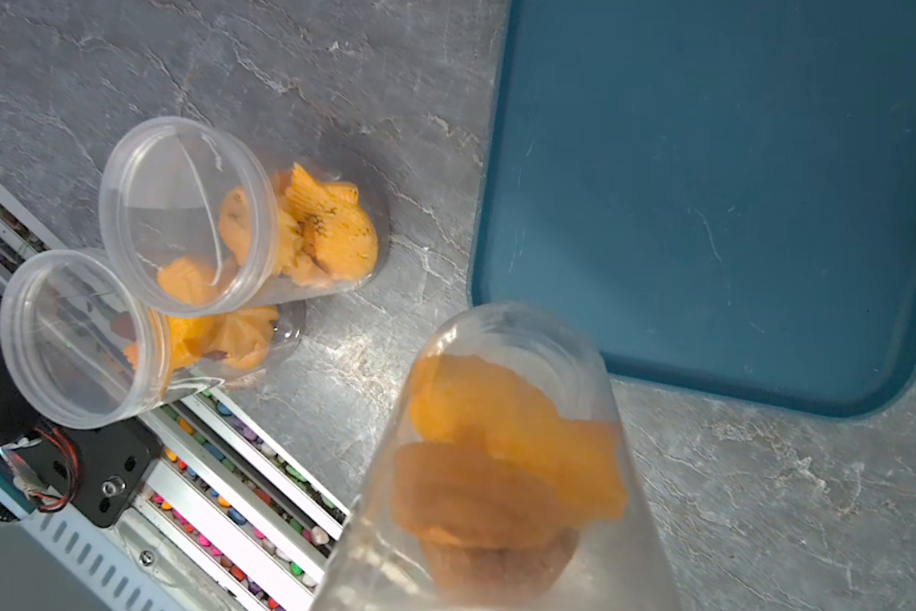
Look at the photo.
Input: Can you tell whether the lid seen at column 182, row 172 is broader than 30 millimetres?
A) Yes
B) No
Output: A
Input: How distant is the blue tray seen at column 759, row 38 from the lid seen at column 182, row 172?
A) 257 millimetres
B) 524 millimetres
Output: A
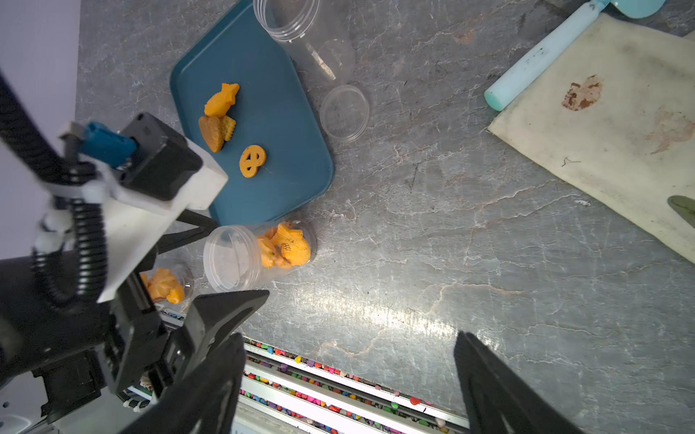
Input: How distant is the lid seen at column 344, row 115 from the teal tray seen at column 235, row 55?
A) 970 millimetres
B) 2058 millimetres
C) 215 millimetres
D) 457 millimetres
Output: C
